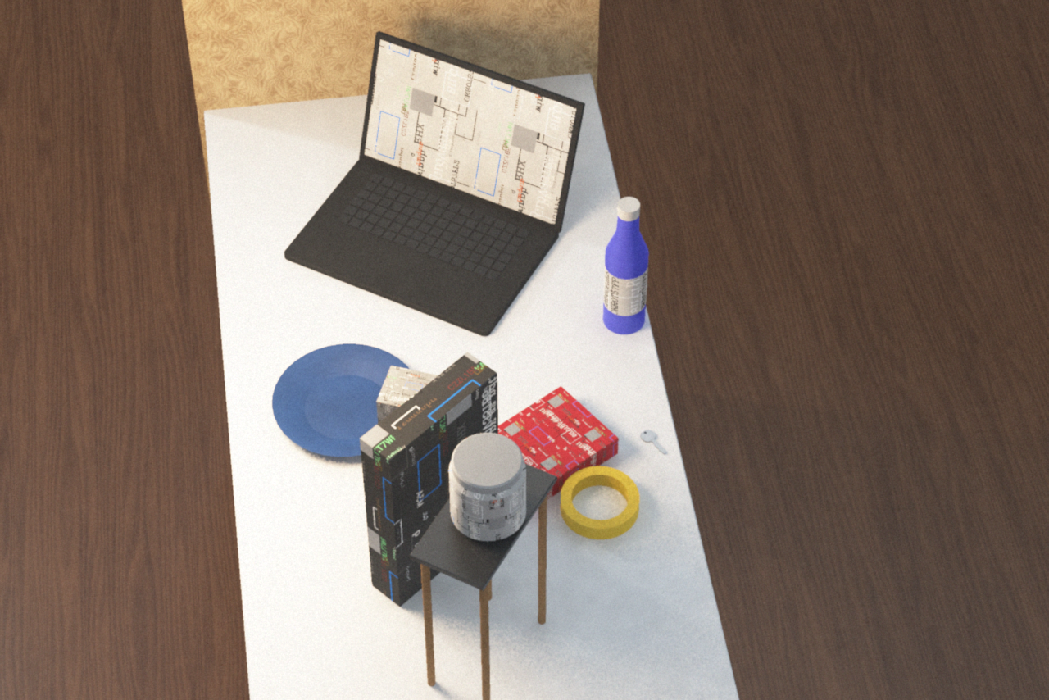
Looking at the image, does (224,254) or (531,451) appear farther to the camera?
(224,254)

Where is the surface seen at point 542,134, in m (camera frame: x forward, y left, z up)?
(3.486, -0.025, 0.311)

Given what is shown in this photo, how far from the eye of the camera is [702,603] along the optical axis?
10.228 ft

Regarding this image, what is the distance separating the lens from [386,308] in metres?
3.458

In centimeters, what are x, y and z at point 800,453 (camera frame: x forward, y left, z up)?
(425.9, -48.5, -18.2)

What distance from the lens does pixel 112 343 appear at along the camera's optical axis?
443.1 cm

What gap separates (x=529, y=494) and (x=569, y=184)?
2.475 ft

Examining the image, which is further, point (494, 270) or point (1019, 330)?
point (1019, 330)

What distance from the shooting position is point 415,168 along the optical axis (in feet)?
11.836

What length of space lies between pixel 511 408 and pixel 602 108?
63.87 inches

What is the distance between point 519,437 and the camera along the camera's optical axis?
128.28 inches

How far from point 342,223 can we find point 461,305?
24.2 centimetres

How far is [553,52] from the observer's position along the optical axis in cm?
374.5

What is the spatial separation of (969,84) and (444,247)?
1.748 m

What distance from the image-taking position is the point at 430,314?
3443 millimetres

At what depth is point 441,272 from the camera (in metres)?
3.489

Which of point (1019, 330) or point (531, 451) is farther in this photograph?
point (1019, 330)

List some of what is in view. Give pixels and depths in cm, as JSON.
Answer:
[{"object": "box", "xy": [420, 467], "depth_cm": 295.5}]
